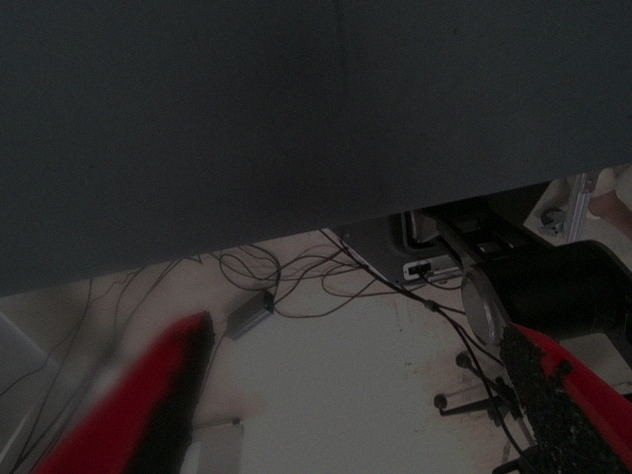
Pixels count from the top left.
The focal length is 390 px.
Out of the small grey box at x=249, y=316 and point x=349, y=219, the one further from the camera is the small grey box at x=249, y=316.
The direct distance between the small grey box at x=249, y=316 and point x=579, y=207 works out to 117 cm.
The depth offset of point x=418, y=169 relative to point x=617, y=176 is -100 cm.
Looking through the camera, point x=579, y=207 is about 123 cm away.
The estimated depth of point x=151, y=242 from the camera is 21 cm.
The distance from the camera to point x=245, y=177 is 19 cm.
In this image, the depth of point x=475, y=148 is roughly 19 cm.
